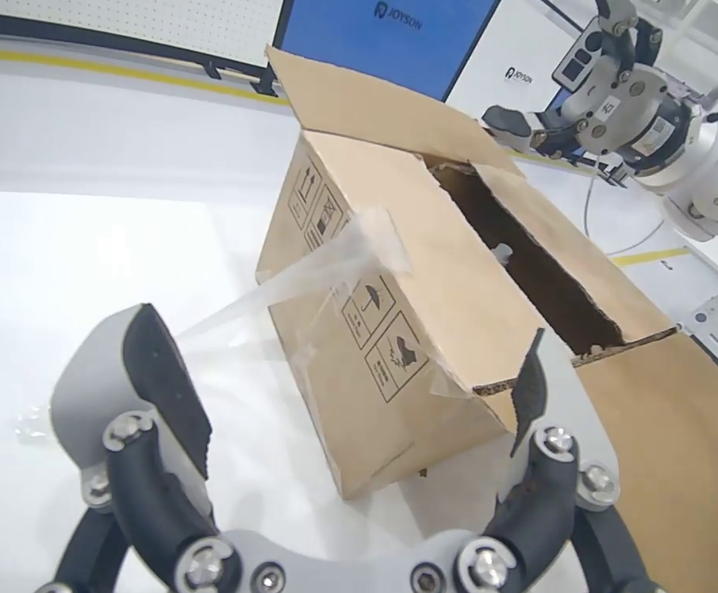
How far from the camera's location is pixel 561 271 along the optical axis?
0.336 meters

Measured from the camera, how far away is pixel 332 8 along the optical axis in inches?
86.21

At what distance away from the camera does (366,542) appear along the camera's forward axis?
0.265 m

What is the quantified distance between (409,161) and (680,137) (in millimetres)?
224

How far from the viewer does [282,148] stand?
6.528ft

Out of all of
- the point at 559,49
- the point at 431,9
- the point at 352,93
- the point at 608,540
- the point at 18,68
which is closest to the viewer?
the point at 608,540

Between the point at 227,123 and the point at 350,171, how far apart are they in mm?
1938

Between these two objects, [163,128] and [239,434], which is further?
[163,128]

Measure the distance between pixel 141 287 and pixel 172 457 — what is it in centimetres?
29.9

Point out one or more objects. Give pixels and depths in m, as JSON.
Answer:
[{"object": "brown cardboard box", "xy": [386, 308], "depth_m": 0.223}]

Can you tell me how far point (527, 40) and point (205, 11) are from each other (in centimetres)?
247.4

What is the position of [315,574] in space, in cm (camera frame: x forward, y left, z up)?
(5.7, 0.7, -4.4)

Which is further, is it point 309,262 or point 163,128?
point 163,128

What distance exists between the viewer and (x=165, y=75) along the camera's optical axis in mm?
1966

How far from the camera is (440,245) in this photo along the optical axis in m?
0.260

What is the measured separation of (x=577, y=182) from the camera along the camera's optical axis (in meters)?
4.295

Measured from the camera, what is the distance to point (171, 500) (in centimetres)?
6.7

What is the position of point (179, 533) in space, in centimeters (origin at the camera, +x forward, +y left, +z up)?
(6.2, 3.1, -4.1)
